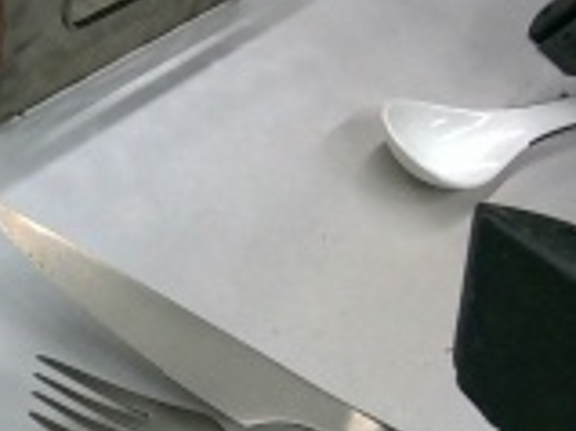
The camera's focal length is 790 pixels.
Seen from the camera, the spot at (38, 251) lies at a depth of 231 mm.
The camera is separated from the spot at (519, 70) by 375 mm.
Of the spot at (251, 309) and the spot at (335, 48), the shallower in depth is the spot at (251, 309).
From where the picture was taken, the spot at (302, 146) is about 303 mm away.
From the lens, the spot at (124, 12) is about 278 mm away.
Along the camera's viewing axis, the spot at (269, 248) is 268 mm out.
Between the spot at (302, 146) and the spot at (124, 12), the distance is 83 mm.
